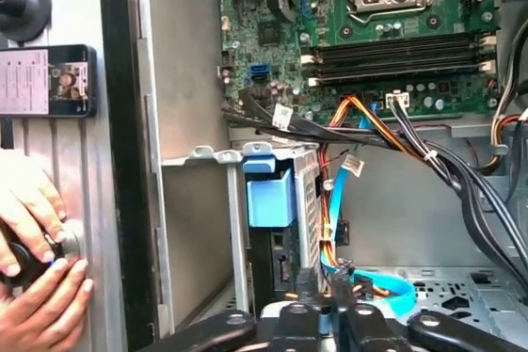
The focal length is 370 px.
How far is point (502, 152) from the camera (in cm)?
28.3
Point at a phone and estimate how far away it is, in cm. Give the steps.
Pixel: (47, 82)
Endpoints: (48, 46), (48, 117)
Size in pixels = 117 - 46 = 71 px
True size ≈ 7.9 cm
Depth = focal length · true size / size in pixels = 370 · 7.9 / 71 = 41.2 cm
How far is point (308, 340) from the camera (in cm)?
9.4
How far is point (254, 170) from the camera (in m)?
0.205
